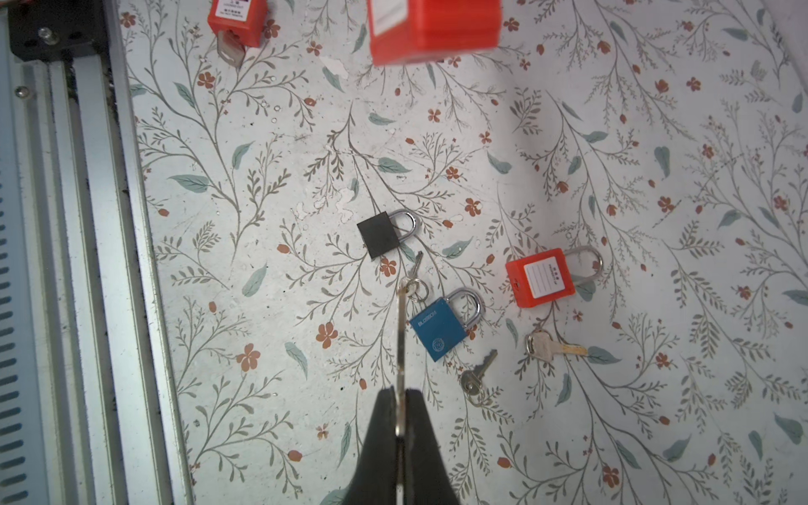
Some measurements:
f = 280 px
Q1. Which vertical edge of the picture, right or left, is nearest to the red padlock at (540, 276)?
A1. right

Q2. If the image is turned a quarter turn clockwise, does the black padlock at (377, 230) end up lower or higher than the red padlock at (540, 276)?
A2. higher

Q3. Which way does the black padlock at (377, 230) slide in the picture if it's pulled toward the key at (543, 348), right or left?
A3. right

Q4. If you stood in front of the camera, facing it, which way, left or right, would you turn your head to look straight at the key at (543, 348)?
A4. left

